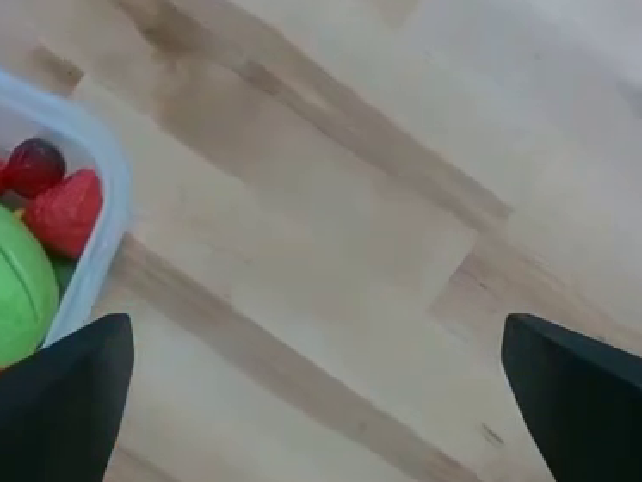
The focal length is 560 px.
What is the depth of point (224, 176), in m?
0.232
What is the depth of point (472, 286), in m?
0.235
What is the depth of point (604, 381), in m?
0.080
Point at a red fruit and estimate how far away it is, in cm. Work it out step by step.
Position in the image: (64, 210)
Edge pixels: (42, 194), (95, 221)
Apparent size = √((95 − 42)² + (221 − 194)²) = 59 px
Real size ≈ 2.2 cm
Depth = focal length × real size ÷ apparent size = 560 × 2.2 ÷ 59 = 20.9 cm
